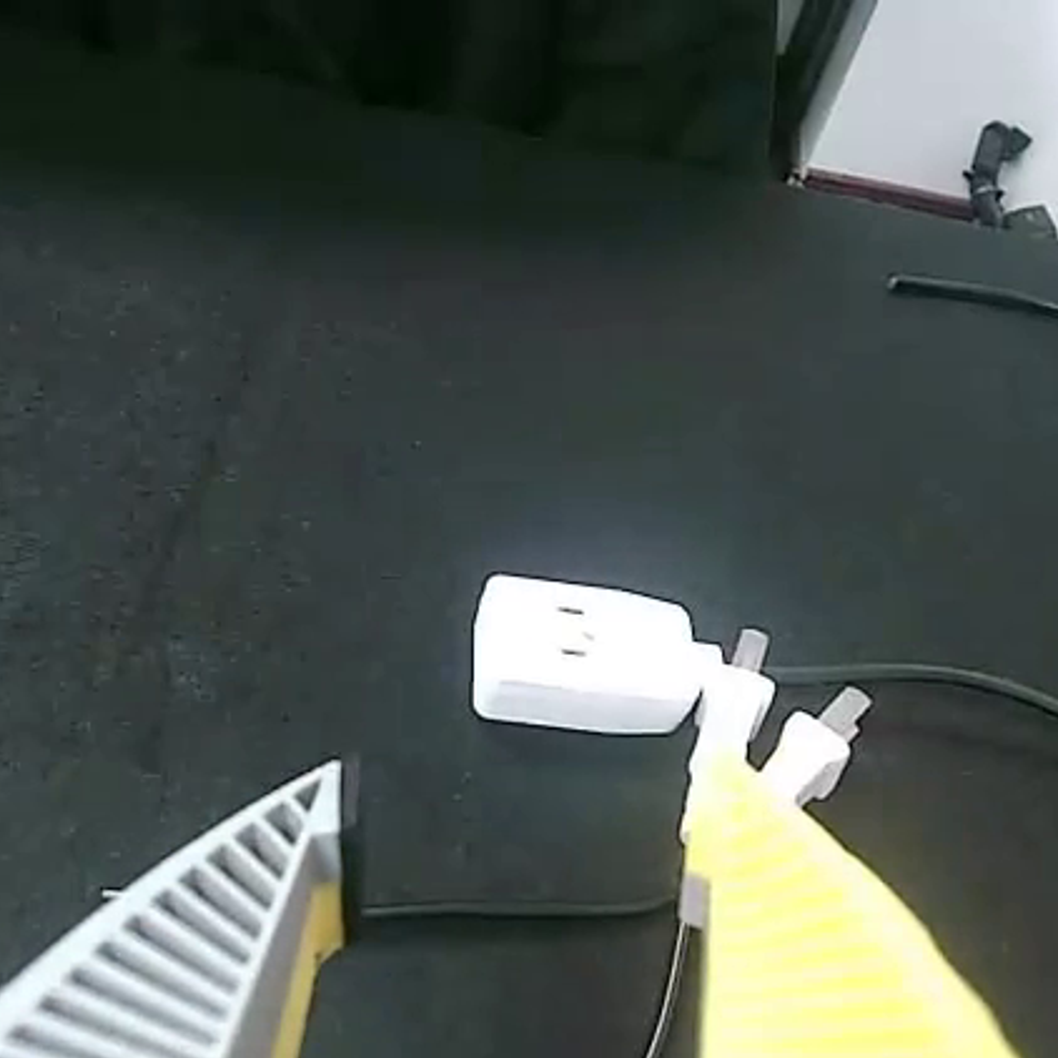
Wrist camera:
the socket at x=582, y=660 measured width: 3.3 cm.
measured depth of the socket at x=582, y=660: 25.1 cm.
